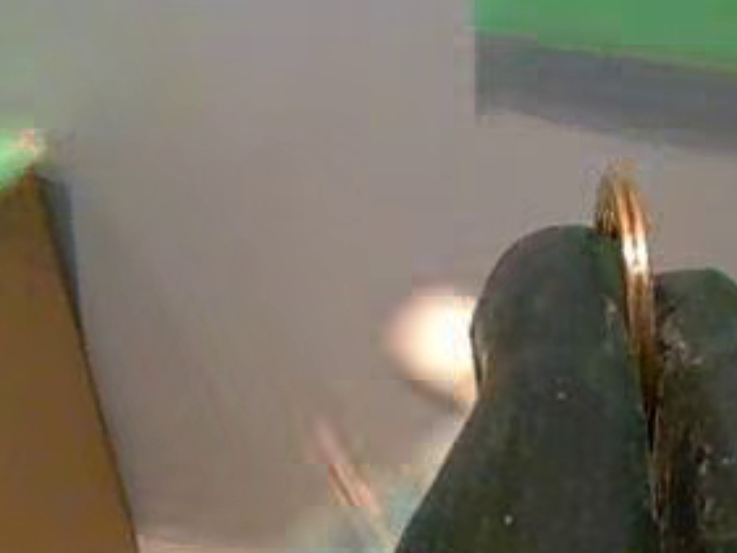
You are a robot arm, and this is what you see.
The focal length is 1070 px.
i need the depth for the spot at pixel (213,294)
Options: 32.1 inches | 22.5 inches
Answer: 32.1 inches
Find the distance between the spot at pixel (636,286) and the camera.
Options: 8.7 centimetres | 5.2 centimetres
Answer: 8.7 centimetres
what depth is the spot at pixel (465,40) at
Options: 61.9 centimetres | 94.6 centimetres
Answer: 61.9 centimetres
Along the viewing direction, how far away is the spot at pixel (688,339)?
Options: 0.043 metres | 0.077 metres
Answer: 0.077 metres
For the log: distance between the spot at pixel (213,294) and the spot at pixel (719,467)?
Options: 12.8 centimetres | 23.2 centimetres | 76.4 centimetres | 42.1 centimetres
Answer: 76.4 centimetres
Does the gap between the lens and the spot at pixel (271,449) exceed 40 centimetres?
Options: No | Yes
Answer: Yes
